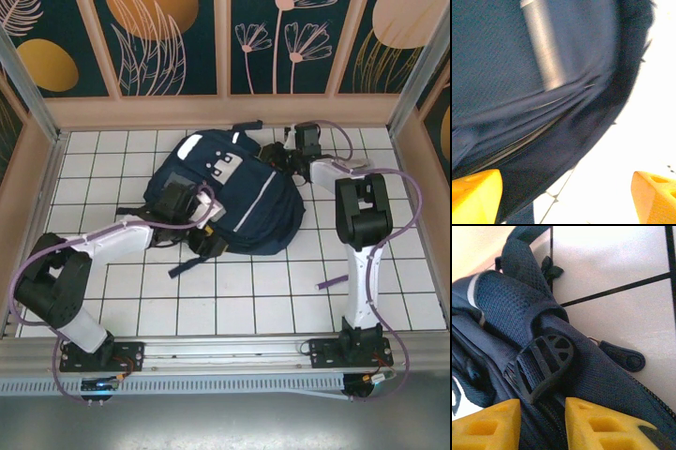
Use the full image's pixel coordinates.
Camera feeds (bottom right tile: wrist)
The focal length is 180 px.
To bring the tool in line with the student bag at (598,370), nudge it right.
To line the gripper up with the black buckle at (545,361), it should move 0.2 cm to the right and 2.1 cm up.
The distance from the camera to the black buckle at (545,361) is 9.4 cm.
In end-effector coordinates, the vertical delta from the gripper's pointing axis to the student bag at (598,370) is 1.8 cm up.
